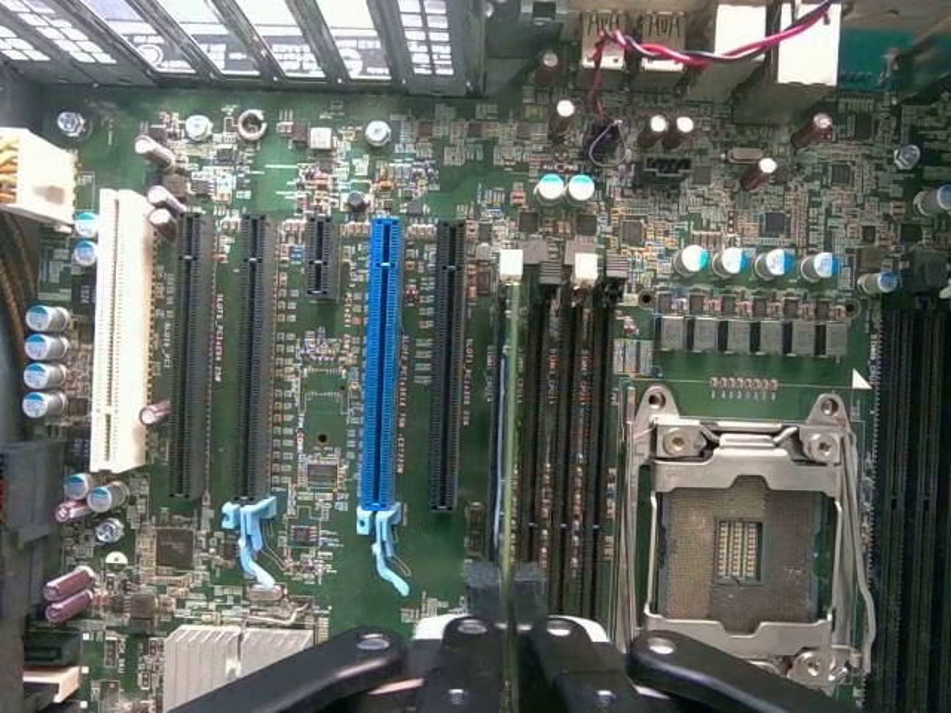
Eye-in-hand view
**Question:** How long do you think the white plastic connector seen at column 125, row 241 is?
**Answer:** 3.4 inches

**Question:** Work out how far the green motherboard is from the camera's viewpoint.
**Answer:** 6.9 inches

